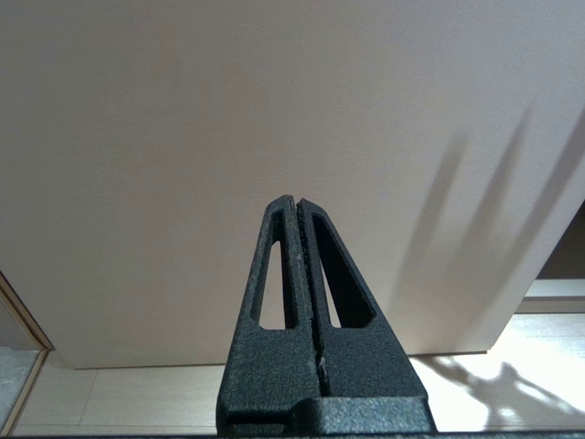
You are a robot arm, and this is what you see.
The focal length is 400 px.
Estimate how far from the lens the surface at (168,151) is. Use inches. Around 20.8 inches
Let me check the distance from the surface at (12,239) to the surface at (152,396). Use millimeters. Around 439 millimeters
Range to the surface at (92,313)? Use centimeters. Around 73.6 centimeters
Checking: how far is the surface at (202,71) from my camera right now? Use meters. Around 0.465 meters
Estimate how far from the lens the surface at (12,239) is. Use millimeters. Around 605 millimeters
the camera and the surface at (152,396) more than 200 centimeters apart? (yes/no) No
